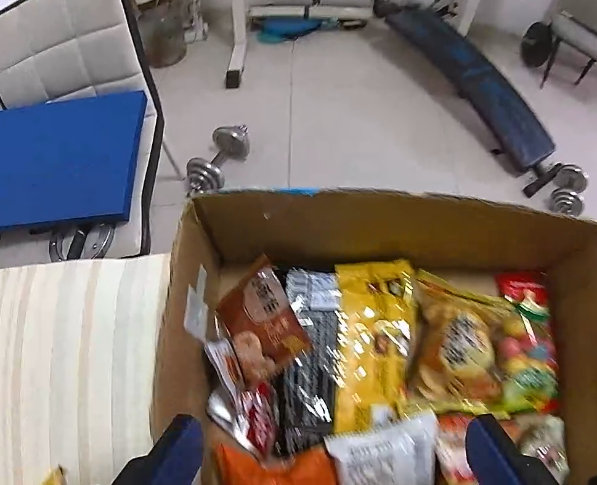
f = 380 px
Operator: The brown biscuit packet @ x=265, y=322 or the point @ x=472, y=85: which one is farther away from the camera?
Robot: The point @ x=472, y=85 is more distant.
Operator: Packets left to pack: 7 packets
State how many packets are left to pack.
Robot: There are 7 packets left to pack.
Operator: What distance is the cardboard box @ x=305, y=227 from the camera at, in inches? Round it.
Robot: 11 inches.
Operator: Which object lies further away from the lens, the point at x=387, y=142 or the yellow bag @ x=373, y=350?
Robot: The point at x=387, y=142 is the farther one.
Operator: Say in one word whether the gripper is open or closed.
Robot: Open
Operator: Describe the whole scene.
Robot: An open cardboard box full of colourful packaged snacks sits in the foreground, next to a striped surface. Behind it are a light tiled floor, metal dumbbells, a dark padded bench and a pale chair with a blue board on it.
Operator: Say the depth of the point at x=259, y=114. Report lengths in inches. Round it.
Robot: 55 inches, roughly.
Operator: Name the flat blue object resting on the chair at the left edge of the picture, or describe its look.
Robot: It is a flat, rectangular blue board or pad.
